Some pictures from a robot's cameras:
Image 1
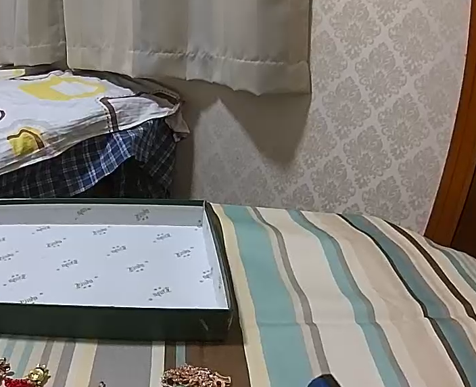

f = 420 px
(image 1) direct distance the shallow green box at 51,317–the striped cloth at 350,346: 26.5 cm
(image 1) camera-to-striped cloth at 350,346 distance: 35.5 cm
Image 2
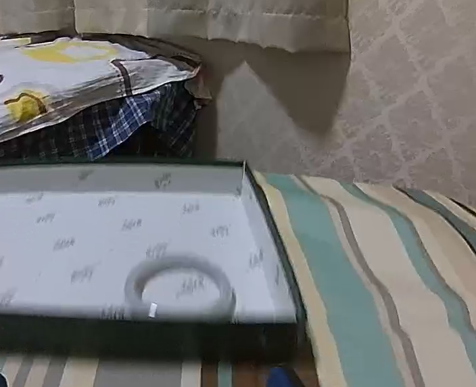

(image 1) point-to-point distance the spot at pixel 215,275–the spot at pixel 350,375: 16.5 cm
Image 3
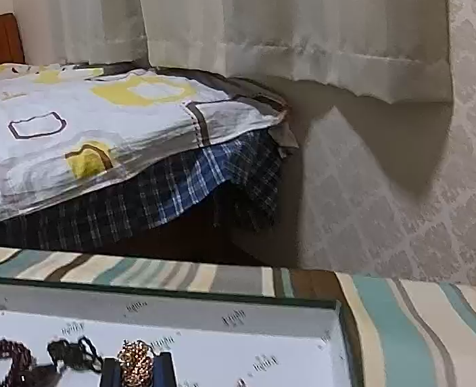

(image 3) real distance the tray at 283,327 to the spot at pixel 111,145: 52.9 cm
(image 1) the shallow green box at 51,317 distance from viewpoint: 29.5 cm
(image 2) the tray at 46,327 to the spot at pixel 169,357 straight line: 6.8 cm
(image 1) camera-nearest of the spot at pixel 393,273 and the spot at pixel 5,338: the spot at pixel 5,338
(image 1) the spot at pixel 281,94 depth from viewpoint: 98.2 cm
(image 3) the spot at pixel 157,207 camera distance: 79.2 cm
